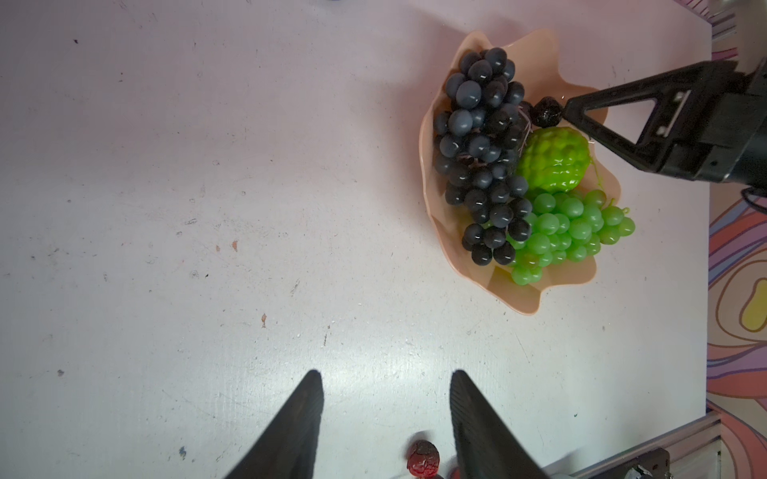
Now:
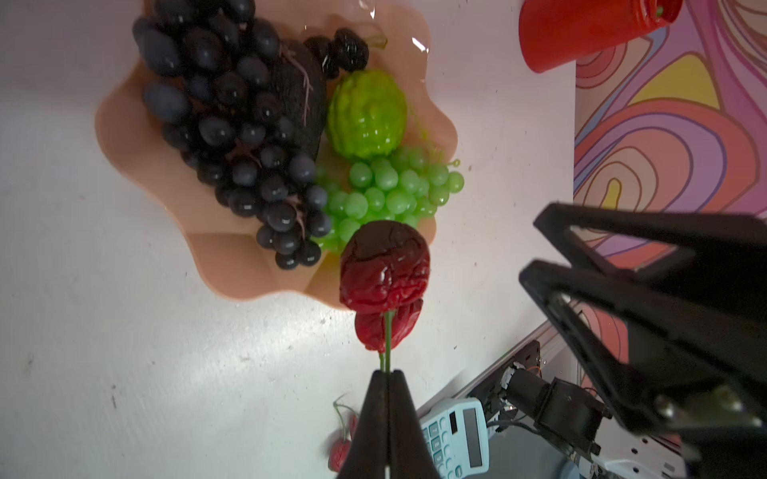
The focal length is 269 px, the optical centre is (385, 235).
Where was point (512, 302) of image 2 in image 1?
[637, 389]
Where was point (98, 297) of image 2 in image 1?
[342, 253]
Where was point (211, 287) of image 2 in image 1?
[445, 256]
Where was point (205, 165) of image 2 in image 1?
[457, 170]
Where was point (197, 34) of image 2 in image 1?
[493, 84]
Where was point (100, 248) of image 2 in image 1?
[353, 218]
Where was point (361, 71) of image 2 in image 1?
[555, 127]
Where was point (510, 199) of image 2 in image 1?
[641, 271]
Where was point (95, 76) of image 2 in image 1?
[383, 109]
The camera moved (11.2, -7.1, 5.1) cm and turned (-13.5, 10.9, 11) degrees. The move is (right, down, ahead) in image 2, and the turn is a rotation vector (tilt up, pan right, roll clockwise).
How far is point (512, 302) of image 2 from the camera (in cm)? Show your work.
In image 1: (637, 389)
Lens distortion: small, but non-square pixels can throw off triangulation
Depth by eye ≈ 48.5 cm
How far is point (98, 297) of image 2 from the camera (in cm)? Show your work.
In image 1: (342, 253)
Lens distortion: small
Without the rotation = (342, 253) rotated by (13.5, -10.9, -11) degrees = (285, 202)
Parallax in x = 285 - 98 = 187 px
Pixels from centre = 285 - 385 = -100 px
Depth = (focal length × move right - pixels from centre × move ahead) / parallax = (269 × 11.2 - (-100) × 5.1) / 187 = (3012.8 - (-510)) / 187 = 3522.8 / 187 = 18.8 cm
